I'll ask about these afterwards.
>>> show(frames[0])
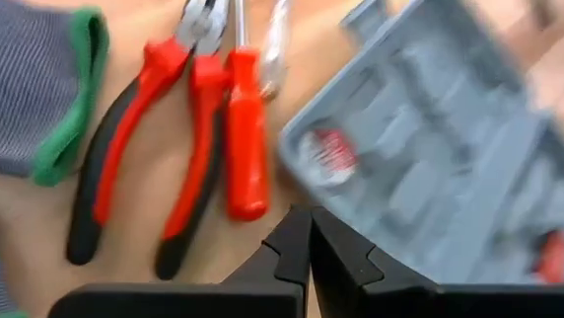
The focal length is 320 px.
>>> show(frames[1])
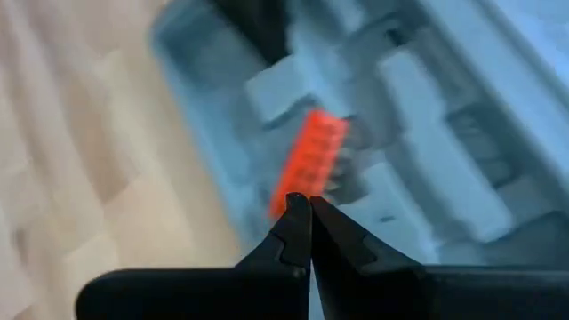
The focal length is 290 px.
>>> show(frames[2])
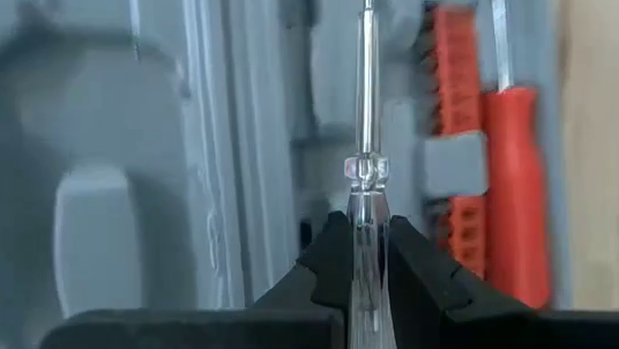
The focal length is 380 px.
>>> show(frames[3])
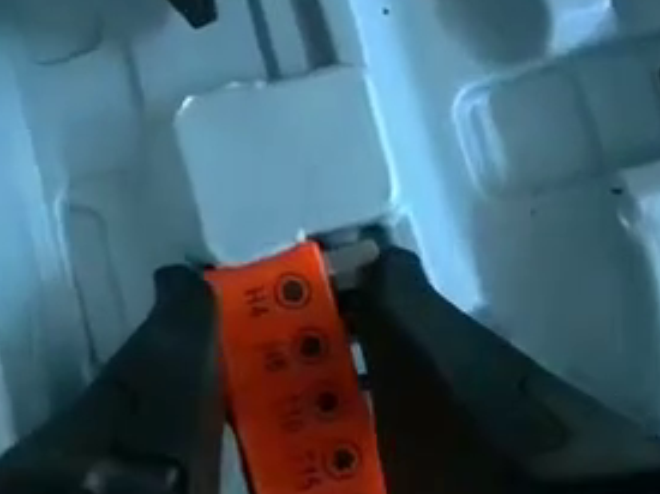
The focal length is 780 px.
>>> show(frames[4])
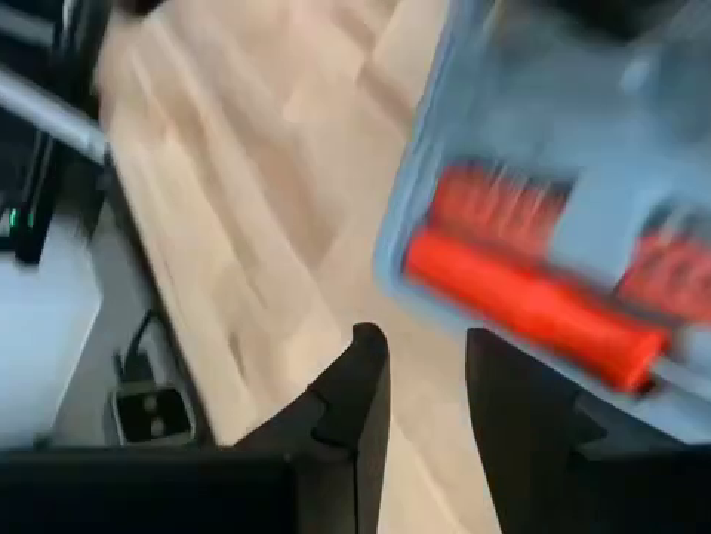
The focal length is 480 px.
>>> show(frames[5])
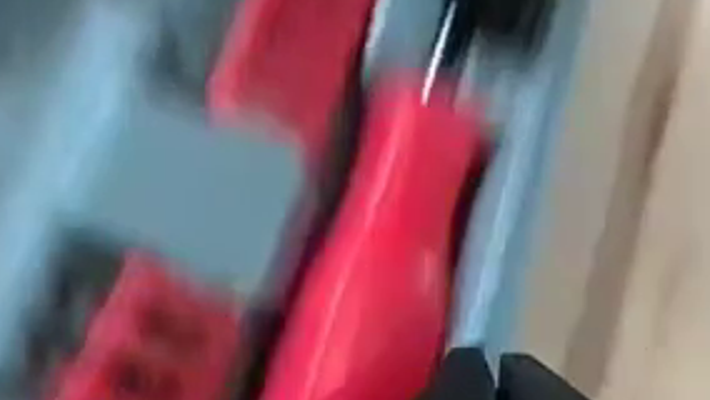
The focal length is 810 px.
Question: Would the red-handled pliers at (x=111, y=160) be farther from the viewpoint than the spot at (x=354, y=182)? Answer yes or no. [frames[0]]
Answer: no

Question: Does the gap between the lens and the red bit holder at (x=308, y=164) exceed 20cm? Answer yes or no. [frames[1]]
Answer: no

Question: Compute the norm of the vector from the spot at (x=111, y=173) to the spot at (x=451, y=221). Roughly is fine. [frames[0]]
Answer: 21cm

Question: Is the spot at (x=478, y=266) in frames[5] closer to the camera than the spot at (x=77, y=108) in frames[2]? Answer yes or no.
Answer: no

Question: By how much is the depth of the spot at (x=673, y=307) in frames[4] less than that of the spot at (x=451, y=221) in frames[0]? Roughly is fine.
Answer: 11cm

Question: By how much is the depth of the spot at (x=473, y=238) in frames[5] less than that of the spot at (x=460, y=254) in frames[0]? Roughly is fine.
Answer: 9cm

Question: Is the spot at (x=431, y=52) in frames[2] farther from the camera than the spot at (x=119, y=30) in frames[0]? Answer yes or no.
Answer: no

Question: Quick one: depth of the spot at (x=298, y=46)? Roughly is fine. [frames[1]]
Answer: 15cm

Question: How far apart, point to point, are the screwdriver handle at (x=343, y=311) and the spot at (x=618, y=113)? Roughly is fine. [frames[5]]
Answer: 8cm

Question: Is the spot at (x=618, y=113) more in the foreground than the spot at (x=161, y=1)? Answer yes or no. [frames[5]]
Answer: no

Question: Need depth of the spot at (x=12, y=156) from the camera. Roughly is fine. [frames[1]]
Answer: 23cm

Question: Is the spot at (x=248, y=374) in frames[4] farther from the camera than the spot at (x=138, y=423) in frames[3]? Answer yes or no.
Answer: yes

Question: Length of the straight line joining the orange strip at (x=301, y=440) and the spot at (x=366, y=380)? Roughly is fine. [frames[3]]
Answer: 1cm

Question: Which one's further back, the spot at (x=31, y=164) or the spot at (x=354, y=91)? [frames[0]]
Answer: the spot at (x=354, y=91)

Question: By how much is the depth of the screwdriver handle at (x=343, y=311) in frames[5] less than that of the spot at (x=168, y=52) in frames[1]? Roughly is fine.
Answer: 7cm

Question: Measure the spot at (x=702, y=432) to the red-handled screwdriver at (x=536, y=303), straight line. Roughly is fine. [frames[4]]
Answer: 5cm

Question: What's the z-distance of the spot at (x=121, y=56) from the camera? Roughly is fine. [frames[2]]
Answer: 10cm

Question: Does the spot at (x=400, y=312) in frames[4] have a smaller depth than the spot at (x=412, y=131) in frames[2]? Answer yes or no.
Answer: no

